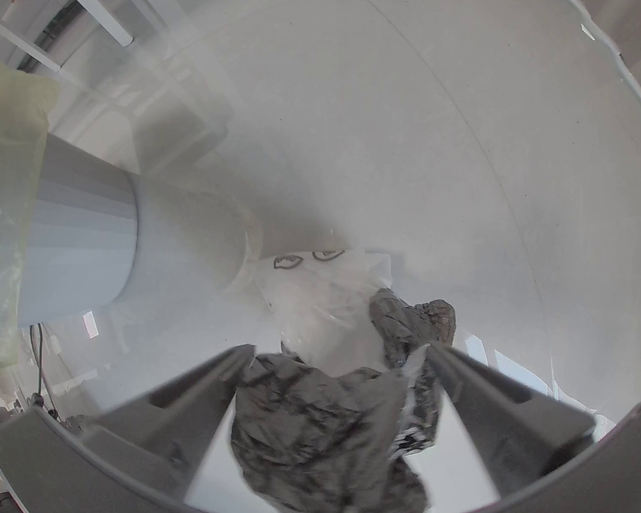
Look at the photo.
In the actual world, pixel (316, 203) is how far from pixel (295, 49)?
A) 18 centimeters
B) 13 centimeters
A
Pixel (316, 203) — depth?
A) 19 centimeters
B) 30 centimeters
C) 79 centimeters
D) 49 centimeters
A
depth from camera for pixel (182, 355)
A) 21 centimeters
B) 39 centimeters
A
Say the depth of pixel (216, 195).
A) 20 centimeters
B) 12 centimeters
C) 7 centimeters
A
